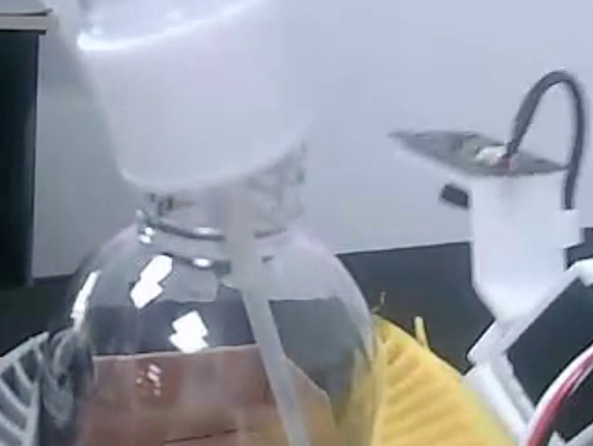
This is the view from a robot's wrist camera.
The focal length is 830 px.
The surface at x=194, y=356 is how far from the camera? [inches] about 4.0in
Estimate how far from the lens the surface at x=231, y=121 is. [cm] about 9.4cm
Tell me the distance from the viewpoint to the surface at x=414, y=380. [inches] about 4.4in
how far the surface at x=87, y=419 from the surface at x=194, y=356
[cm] about 1.6cm
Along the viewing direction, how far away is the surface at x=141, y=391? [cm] about 10.2cm
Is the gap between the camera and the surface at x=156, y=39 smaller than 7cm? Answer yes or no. no
